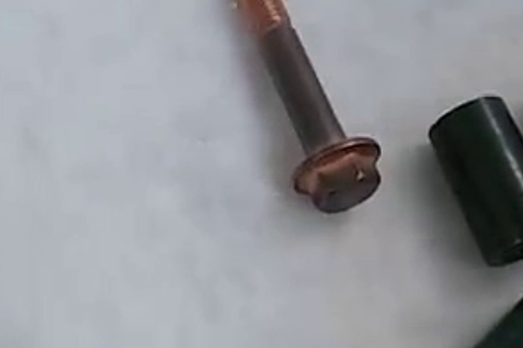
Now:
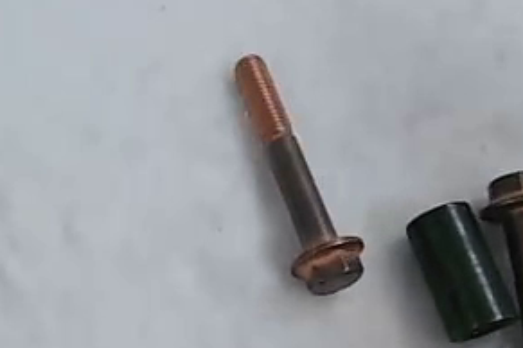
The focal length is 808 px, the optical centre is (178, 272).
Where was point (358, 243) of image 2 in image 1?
[373, 146]
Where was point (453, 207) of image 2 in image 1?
[486, 102]
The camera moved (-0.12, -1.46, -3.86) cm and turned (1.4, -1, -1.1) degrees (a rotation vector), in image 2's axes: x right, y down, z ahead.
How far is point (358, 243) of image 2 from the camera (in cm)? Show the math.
In image 1: (373, 146)
Lens distortion: small
Without the rotation = (373, 146) rotated by (-1.4, 1, 1.1) degrees = (389, 170)
Parallax in y = 170 − 243 = -73 px
Pixels from centre = 170 − 272 = -102 px
Depth = (focal length × move down − pixels from centre × move ahead) / parallax = (808 × (-1.46) − (-102) × (-3.86)) / (-73) = (-1179.68 − 393.72) / (-73) = -1573.4 / (-73) = 21.6 cm
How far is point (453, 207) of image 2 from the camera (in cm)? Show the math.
In image 1: (486, 102)
Lens distortion: small
Without the rotation = (486, 102) rotated by (-1.4, 1, 1.1) degrees = (504, 128)
Parallax in y = 128 − 207 = -79 px
Pixels from centre = 128 − 272 = -144 px
Depth = (focal length × move down − pixels from centre × move ahead) / parallax = (808 × (-1.46) − (-144) × (-3.86)) / (-79) = (-1179.68 − 555.84) / (-79) = -1735.52 / (-79) = 22.0 cm
